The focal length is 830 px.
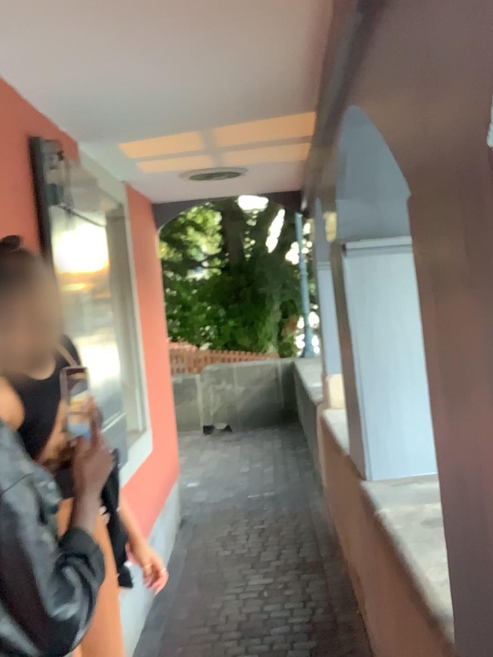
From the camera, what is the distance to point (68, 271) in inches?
165

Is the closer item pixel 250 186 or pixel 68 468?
pixel 68 468

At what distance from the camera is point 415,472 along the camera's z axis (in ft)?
10.0

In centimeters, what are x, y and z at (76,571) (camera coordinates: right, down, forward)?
(-25, 36, 123)

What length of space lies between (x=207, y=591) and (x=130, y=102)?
8.24ft

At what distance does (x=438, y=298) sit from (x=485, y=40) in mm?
470

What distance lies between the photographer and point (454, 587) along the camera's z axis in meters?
1.59

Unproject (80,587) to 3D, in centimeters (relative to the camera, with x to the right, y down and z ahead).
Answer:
(-24, 38, 123)

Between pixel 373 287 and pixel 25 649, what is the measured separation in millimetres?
2304

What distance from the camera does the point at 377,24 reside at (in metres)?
1.52

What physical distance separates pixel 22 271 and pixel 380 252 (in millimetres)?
1741

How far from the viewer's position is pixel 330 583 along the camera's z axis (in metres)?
4.09

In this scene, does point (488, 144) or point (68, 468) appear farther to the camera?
point (68, 468)

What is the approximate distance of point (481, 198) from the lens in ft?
3.74

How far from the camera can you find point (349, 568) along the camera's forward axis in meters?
3.58

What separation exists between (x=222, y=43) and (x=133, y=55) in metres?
0.25

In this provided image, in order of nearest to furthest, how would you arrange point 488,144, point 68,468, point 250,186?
point 488,144 → point 68,468 → point 250,186

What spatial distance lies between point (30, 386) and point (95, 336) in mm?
2531

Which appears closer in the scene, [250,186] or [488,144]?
[488,144]

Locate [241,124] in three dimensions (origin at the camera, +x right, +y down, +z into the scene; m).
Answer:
(-0.02, -0.84, 3.40)

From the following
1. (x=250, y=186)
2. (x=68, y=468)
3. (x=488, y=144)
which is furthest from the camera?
(x=250, y=186)

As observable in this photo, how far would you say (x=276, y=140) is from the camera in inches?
145

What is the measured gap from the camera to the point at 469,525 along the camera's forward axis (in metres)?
1.44
